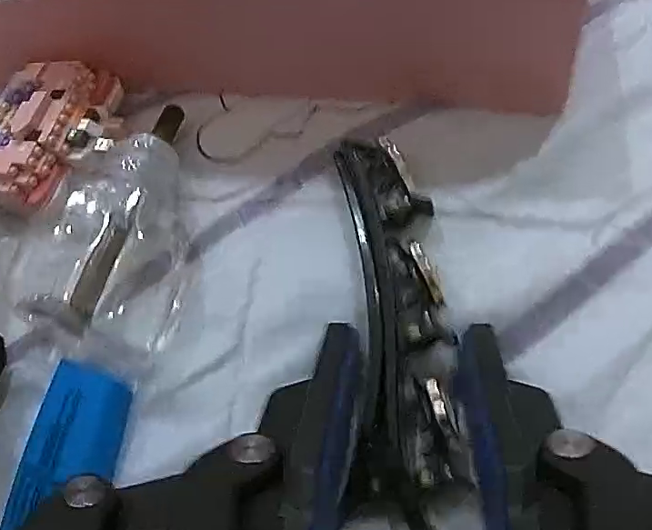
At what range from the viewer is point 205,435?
0.121m

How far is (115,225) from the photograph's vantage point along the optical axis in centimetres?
14.5

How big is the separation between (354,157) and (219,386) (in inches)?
2.56

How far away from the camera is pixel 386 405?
0.363 ft

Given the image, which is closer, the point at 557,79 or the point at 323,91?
the point at 557,79

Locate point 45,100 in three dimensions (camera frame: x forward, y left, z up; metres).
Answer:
(0.150, 0.087, 0.047)

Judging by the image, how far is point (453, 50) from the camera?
130 millimetres

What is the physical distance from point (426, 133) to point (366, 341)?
0.059 meters

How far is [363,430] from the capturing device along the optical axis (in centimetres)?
11.0

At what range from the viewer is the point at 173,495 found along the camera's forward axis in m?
0.078

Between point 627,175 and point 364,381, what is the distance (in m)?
0.084

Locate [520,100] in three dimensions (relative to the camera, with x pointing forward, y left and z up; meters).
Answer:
(0.139, -0.052, 0.044)

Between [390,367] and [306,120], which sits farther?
[306,120]

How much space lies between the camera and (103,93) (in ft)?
0.525

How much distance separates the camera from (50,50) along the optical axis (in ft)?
0.524

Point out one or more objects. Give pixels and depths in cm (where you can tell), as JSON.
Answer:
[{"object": "clear bottle", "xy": [116, 235]}, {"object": "blue pack", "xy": [71, 445], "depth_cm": 11.7}, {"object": "black jewelled headband", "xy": [389, 254], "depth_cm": 12.7}]

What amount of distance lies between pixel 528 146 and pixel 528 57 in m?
0.024

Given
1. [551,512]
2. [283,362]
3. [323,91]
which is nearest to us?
[551,512]
